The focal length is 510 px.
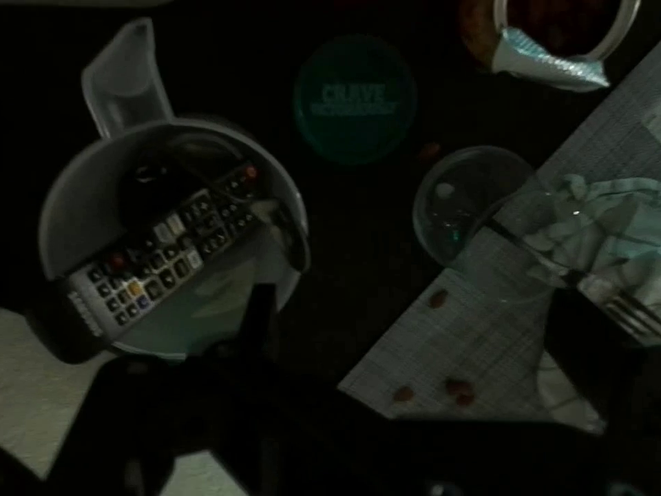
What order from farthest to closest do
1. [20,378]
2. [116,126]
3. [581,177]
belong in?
[581,177] > [20,378] > [116,126]

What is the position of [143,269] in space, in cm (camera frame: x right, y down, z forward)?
(-9.5, 1.1, 25.5)

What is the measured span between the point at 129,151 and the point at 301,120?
4.66 inches

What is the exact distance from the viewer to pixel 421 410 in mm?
458

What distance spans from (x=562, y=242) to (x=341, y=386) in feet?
0.701

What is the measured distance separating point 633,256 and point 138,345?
0.325 meters

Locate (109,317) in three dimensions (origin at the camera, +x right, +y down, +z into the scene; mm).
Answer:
(-108, 34, 244)

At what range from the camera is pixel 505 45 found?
274 millimetres

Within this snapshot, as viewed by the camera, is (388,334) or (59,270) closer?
(59,270)

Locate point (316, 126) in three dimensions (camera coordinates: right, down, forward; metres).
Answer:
(-0.010, -0.083, 0.346)

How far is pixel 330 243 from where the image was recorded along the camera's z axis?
0.388 m

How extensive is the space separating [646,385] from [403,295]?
31.3 cm

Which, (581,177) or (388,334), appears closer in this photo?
(581,177)

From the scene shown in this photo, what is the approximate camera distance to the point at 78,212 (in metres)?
0.272

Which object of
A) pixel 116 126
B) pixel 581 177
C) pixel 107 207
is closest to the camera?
pixel 116 126

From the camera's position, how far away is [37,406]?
0.334 meters

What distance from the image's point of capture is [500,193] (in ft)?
1.255

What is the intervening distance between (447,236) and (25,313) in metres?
0.281

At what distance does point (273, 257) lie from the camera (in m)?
0.304

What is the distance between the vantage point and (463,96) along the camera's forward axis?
359 mm

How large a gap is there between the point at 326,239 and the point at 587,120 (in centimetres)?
21.0

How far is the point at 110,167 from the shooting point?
28.4 cm

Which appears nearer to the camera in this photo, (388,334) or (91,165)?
(91,165)
